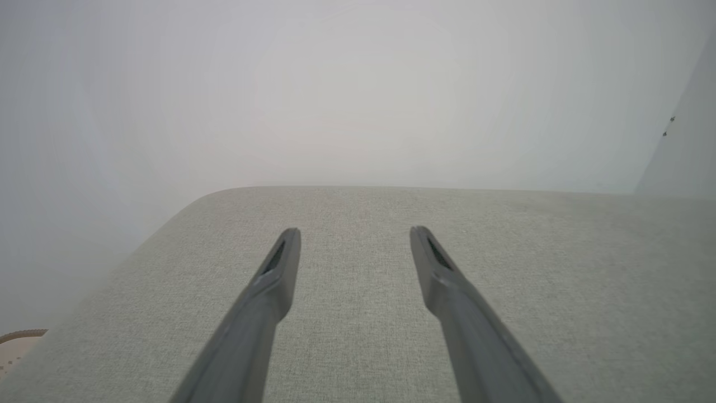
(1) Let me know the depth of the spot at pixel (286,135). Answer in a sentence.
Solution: From the viewpoint of this photo, the spot at pixel (286,135) is 25.4 inches away.
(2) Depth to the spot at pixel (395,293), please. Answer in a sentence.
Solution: The spot at pixel (395,293) lies at roughly 11.0 inches from the camera.
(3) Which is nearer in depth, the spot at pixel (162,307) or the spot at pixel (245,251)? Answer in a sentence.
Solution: The nearer to the camera, of the spot at pixel (162,307) and the spot at pixel (245,251), is the spot at pixel (162,307).
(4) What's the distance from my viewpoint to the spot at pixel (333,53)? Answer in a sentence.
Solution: The spot at pixel (333,53) is at a depth of 21.8 inches.
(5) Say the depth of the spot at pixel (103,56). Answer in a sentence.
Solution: From the viewpoint of this photo, the spot at pixel (103,56) is 22.0 inches away.
